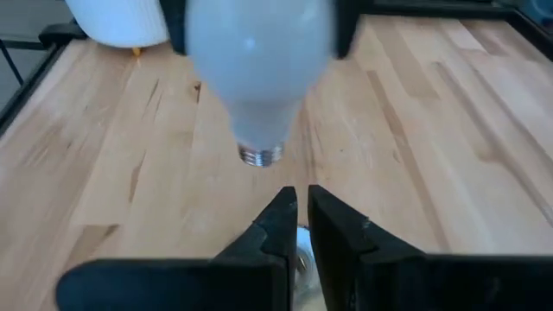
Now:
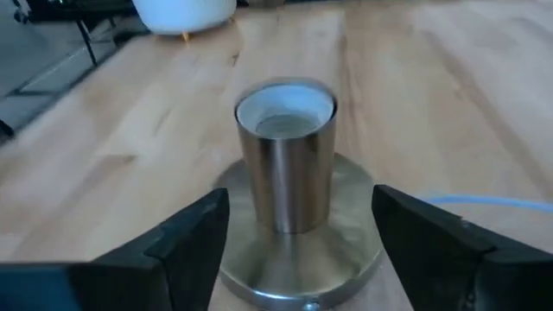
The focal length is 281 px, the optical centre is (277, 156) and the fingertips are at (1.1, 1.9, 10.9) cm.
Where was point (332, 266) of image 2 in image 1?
out of view
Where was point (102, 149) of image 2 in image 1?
[76, 217]
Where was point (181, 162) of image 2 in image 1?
[167, 234]
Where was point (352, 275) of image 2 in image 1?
out of view
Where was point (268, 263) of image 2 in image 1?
out of view
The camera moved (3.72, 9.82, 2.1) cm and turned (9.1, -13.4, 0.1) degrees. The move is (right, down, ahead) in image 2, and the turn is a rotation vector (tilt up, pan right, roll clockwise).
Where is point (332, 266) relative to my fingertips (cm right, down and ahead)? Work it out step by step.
In image 1: out of view, so can't triangulate
Estimated depth ≈ 13.7 cm
Right of the camera = (x − centre x) × depth ÷ focal length = (332 − 277) × 13.7 ÷ 281 = 2.7 cm
Down from the camera = (y − centre y) × depth ÷ focal length = (266 − 156) × 13.7 ÷ 281 = 5.4 cm
From the fingertips = (right, down, depth) − fingertips = (2.7, 5.4, 13.7) − (1.1, 1.9, 10.9) = (1.6, 3.5, 2.8) cm
Between the fingers? no
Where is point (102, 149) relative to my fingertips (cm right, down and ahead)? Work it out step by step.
In image 1: (76, 217)
Lens distortion: small
Corrected for the turn = (76, 217) rotated by (-9.1, 13.4, -0.1) degrees = (156, 255)
Shift in y = 255 − 149 = 106 px
Pixels from centre = 255 − 156 = 99 px
Depth = (focal length × move down − pixels from centre × move ahead) ÷ shift = (281 × 9.82 − 99 × 2.1) ÷ 106 = (2759.42 − 207.9) ÷ 106 = 2551.52 ÷ 106 = 24.1 cm
Right of the camera ≈ -15.2 cm
Down from the camera ≈ -0.6 cm
From the fingertips = (right, down, depth) − fingertips = (-15.2, -0.6, 24.1) − (1.1, 1.9, 10.9) = (-16.3, -2.5, 13.2) cm
Between the fingers? no
